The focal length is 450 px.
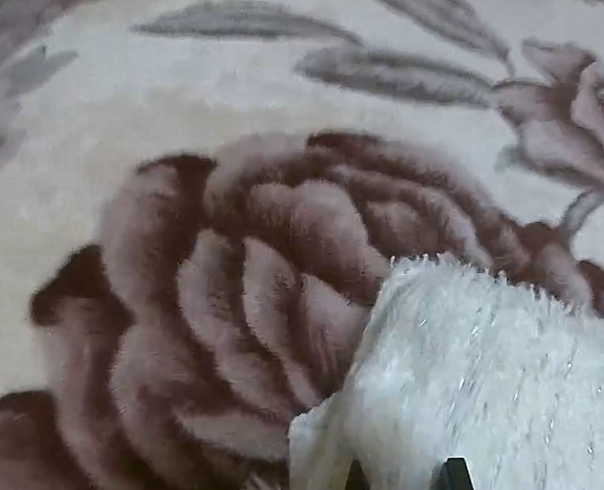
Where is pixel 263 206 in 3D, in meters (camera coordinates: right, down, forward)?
(-0.024, -0.025, 0.280)

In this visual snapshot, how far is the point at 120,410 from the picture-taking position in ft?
0.663

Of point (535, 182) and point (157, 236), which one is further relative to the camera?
point (535, 182)

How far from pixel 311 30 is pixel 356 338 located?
1.071 ft

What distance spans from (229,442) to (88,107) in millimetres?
290

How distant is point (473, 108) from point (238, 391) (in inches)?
12.59

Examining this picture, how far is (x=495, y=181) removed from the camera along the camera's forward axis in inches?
12.93

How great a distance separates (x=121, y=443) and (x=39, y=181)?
20.1 cm

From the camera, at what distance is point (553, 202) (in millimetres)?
326

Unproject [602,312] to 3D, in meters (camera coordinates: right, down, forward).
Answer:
(0.214, 0.040, 0.267)

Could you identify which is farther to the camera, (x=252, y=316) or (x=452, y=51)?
(x=452, y=51)

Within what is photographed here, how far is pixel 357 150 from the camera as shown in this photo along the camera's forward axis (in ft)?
1.054

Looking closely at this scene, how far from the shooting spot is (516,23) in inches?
20.07

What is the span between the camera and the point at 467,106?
1.250ft

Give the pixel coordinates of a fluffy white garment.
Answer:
[561,412]

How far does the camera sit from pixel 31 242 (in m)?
0.257

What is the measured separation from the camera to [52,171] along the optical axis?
11.51 inches

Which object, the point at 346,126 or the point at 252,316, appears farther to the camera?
the point at 346,126
